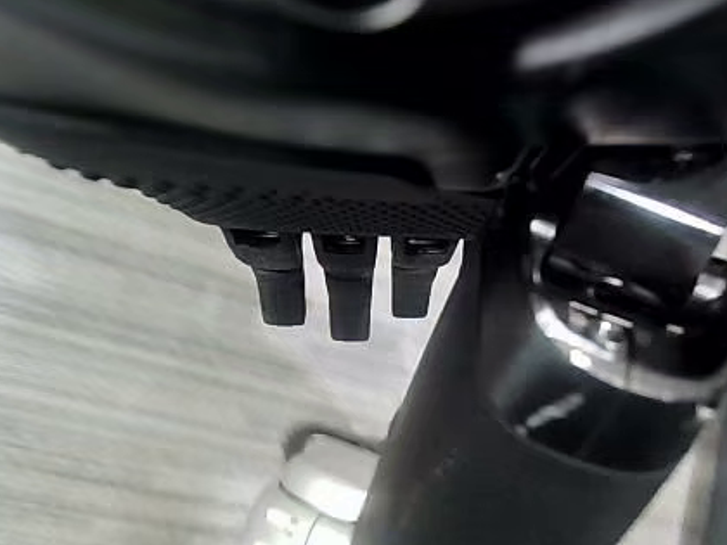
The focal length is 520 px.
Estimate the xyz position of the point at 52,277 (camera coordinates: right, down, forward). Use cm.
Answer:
(-32.3, 0.8, 58.6)

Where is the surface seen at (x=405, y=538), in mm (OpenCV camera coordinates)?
(8, 50, 94)

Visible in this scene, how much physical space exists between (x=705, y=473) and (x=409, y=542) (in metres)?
0.773

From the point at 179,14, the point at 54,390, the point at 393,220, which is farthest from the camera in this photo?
the point at 54,390

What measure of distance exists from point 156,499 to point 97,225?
0.302 m

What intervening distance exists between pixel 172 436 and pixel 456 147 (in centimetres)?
59.7

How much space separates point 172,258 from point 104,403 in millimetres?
171

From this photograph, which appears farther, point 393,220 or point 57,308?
point 57,308

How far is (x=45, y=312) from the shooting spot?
58.0 centimetres

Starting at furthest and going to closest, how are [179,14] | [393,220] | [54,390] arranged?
[54,390]
[393,220]
[179,14]

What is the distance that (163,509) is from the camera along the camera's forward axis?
22.49 inches

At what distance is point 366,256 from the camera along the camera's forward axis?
15.2 cm

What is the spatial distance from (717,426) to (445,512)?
74.8 cm

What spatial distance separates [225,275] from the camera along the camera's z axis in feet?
2.022

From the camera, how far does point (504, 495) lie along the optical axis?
3.00 inches

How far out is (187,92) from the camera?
0.059 metres

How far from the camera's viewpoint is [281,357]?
614mm

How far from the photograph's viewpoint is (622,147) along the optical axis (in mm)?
62

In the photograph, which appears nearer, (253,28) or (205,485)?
(253,28)

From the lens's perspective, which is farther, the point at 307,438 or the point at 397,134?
the point at 307,438

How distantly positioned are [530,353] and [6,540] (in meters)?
0.668

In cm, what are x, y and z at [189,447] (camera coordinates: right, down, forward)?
(-19.2, 19.5, 58.5)

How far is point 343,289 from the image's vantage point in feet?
0.627
